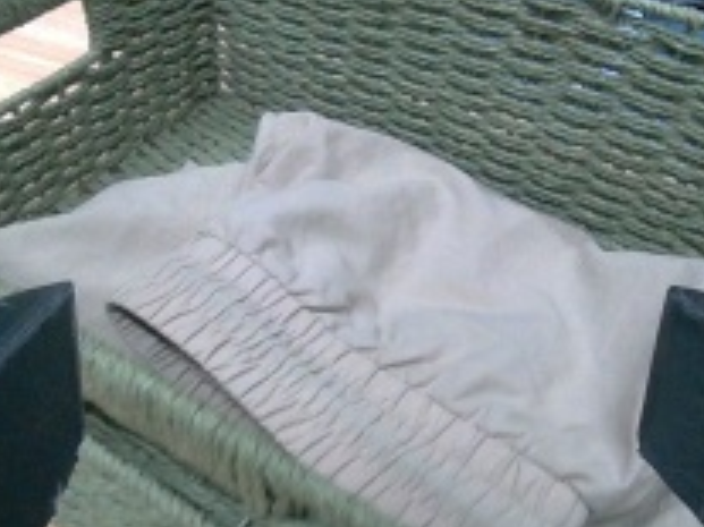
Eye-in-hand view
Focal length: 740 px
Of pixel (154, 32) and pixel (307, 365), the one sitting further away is pixel (154, 32).
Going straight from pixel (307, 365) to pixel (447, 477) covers 6.1 cm.
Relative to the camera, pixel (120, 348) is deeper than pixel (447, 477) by 4.3 cm.
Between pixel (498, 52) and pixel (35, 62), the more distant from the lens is pixel (35, 62).
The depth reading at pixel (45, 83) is 33.8 cm.
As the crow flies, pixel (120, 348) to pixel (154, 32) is 19.0 cm.
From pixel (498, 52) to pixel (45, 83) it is 20.9 cm.
